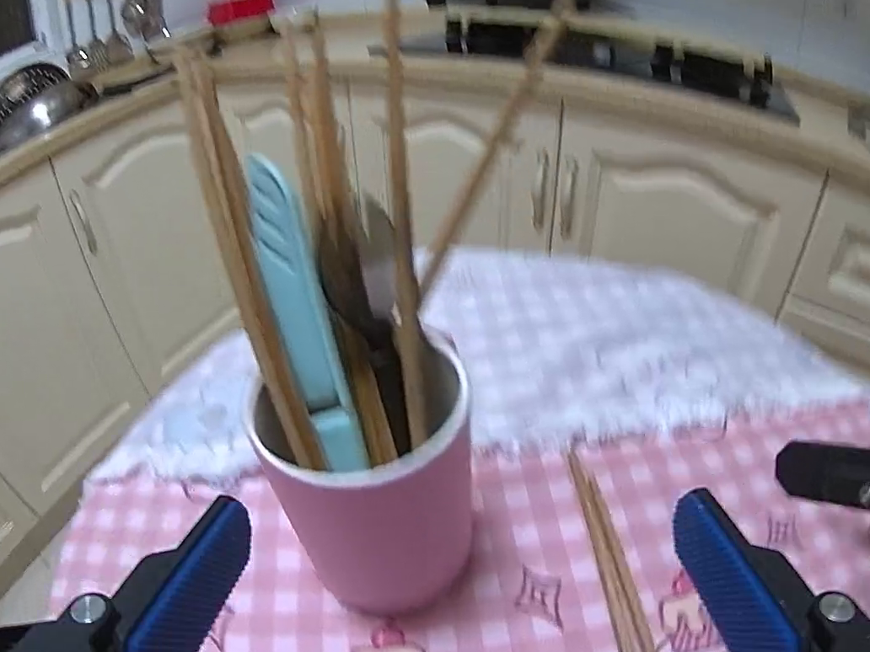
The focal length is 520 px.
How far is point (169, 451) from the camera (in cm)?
28.3
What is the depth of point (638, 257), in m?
0.80
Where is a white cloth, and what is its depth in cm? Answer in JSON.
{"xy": [570, 348], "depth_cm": 35.2}
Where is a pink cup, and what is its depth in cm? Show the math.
Position in the image: (387, 538)
Edge pixels: (283, 509), (470, 467)
Span in the image = sqrt((470 - 283)**2 + (509 - 467)**2) = 192 px
Physical span ~ 6.9 cm
Depth = focal length * physical span / span in the image = 520 * 6.9 / 192 = 18.7 cm
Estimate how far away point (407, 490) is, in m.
0.16
